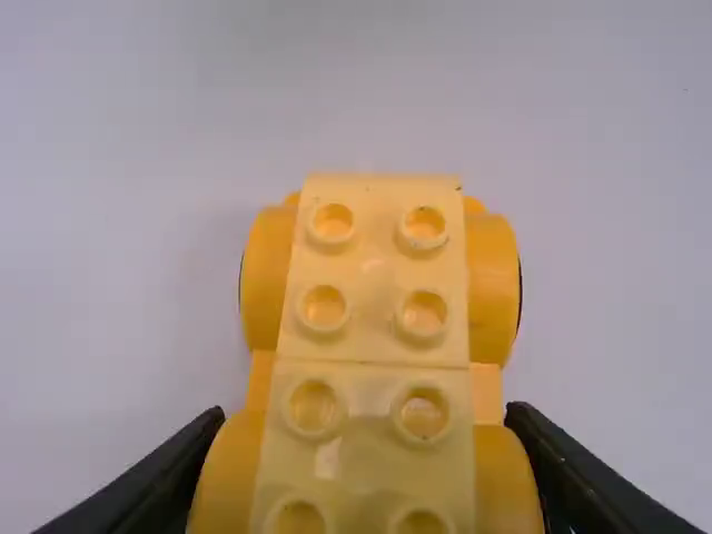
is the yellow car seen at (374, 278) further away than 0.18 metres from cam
No.

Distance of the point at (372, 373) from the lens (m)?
It's 0.071 metres away.

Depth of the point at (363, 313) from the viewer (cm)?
7.4 centimetres from the camera.

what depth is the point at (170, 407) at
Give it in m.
Its depth is about 0.108 metres.

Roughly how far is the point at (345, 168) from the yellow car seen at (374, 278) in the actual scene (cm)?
That's roughly 6.7 centimetres.

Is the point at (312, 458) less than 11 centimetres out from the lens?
Yes.

